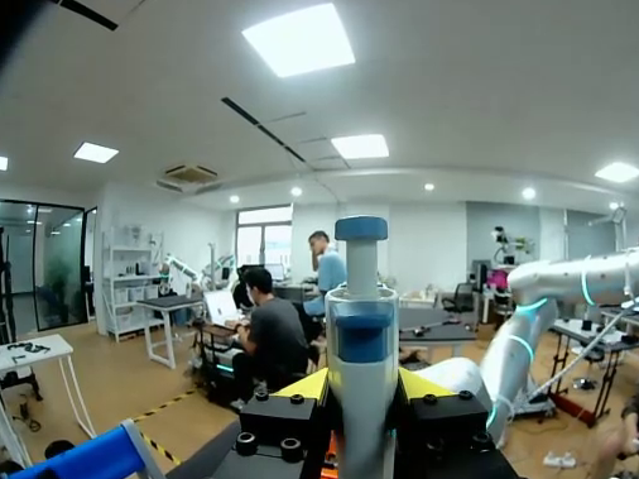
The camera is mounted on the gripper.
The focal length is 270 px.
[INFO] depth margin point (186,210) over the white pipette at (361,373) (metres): 5.11
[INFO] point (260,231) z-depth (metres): 6.04
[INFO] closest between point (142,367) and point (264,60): point (264,60)
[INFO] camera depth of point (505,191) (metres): 3.80
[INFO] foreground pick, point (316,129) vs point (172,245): point (316,129)
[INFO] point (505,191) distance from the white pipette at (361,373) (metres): 4.98
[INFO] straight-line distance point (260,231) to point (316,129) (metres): 3.68
